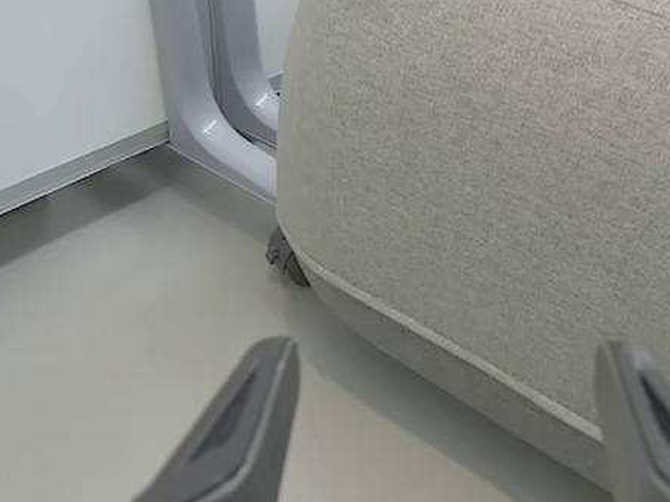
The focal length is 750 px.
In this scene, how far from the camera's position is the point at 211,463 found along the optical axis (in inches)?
3.52

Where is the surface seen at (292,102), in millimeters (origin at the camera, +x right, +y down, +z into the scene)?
(-26, -94, 509)

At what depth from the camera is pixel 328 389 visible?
2.008 ft

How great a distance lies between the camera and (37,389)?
60.4 centimetres

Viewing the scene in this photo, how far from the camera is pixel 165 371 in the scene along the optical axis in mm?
624

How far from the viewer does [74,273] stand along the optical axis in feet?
2.347

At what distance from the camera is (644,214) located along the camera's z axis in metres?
0.351

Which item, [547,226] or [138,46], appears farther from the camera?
[138,46]

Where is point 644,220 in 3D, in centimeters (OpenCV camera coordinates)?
(15.0, -1.6, 35.2)

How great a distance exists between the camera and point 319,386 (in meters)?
0.612

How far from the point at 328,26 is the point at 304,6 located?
33mm

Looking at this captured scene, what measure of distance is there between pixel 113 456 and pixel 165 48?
0.379 meters

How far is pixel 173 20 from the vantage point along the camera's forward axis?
28.41 inches

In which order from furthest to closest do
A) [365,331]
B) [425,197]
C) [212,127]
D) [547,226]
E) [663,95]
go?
[212,127] > [365,331] > [425,197] > [547,226] > [663,95]

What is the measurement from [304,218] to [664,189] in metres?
0.256

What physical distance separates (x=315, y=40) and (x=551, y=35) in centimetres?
15.6

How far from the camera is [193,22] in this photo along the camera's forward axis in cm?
73.2

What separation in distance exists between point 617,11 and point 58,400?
1.577 ft

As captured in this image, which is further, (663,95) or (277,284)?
(277,284)

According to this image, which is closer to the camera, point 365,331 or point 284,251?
point 365,331

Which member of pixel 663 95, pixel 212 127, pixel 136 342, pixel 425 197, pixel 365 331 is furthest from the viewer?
pixel 212 127

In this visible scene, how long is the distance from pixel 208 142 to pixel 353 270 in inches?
11.53

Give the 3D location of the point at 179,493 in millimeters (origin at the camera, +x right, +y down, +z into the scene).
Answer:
(-18, 28, 84)
